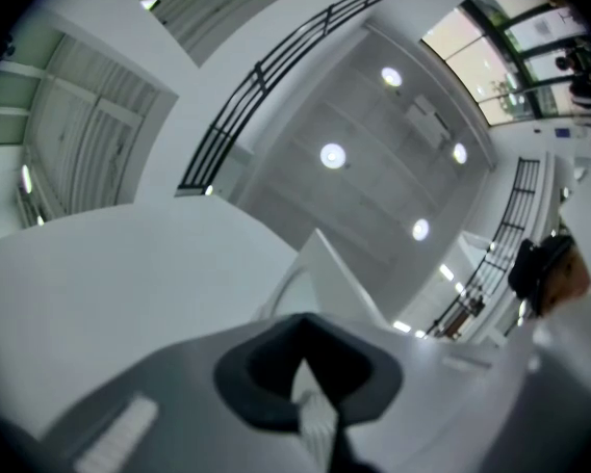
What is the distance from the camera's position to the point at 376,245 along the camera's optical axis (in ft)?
14.456

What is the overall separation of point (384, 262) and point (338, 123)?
4287 millimetres

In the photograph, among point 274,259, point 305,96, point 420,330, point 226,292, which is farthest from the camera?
point 420,330

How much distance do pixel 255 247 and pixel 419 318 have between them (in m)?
6.317

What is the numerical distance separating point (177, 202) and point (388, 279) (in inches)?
213.04

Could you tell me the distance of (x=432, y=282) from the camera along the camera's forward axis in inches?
155.65

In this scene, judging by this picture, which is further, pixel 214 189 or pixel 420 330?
pixel 420 330

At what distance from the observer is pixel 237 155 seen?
3.040 m

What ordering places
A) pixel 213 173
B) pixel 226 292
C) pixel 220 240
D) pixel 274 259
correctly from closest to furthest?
pixel 226 292
pixel 220 240
pixel 274 259
pixel 213 173

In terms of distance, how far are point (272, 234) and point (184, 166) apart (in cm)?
125.8

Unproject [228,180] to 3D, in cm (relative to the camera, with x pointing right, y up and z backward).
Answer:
(-148.8, 124.2, -321.1)

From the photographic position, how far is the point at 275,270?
4.000 feet

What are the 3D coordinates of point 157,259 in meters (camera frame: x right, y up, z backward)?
(-0.645, -0.107, -0.595)

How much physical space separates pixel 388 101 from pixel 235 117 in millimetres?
4251

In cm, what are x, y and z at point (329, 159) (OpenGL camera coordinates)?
(78.4, 181.3, -339.5)

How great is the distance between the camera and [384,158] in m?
3.649

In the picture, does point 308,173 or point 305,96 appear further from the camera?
point 308,173

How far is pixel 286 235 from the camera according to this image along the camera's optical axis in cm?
441.8

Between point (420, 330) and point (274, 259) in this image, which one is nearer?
point (274, 259)

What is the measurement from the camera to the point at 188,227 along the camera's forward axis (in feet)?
3.269

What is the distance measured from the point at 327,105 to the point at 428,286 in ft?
20.181

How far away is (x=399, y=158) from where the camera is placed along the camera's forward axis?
3604 millimetres

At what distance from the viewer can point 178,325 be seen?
42.5 centimetres
